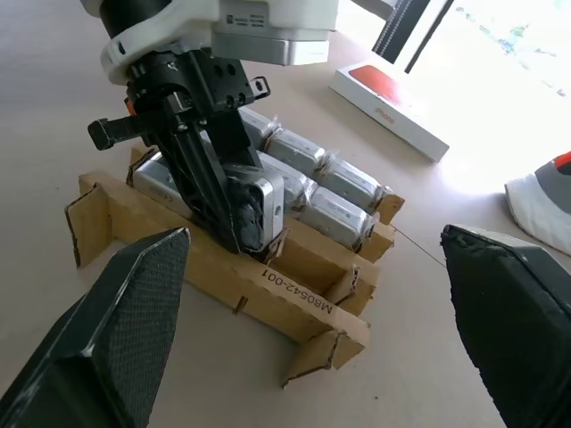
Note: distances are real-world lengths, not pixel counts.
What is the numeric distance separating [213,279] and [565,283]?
0.550 ft

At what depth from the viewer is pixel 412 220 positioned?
35.5 cm

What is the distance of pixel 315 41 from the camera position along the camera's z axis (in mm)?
142

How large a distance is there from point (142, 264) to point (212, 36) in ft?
0.371

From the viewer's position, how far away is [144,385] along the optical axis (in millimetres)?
70

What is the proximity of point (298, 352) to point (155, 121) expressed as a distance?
0.153 meters

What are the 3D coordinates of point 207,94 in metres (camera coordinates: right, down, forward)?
(-0.035, -0.056, 0.165)

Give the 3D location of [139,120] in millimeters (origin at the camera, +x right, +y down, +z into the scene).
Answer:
(-67, -44, 165)

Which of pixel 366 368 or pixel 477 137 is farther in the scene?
pixel 477 137

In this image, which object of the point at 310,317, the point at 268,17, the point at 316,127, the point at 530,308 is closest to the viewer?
the point at 530,308

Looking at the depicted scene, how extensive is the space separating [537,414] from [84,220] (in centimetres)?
19.7

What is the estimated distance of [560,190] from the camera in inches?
13.87

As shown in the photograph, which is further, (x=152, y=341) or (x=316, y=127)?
(x=316, y=127)

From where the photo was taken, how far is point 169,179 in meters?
0.206

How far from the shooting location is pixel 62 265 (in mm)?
202

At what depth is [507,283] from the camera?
69 millimetres

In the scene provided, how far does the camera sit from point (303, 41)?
13.6cm

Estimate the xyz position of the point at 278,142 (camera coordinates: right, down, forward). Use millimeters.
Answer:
(-2, -51, 250)

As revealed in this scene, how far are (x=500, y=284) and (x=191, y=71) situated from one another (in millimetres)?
147

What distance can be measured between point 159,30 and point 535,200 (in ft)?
1.286

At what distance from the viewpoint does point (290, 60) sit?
137mm

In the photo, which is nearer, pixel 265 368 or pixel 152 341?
pixel 152 341

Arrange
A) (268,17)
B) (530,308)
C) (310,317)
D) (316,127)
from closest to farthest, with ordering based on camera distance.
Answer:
(530,308) < (268,17) < (310,317) < (316,127)
